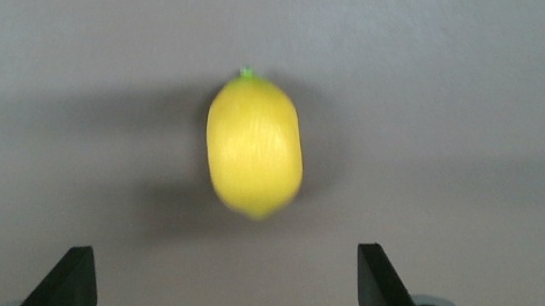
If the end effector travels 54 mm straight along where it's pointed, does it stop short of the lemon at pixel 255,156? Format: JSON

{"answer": true}

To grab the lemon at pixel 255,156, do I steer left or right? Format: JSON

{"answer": "right"}

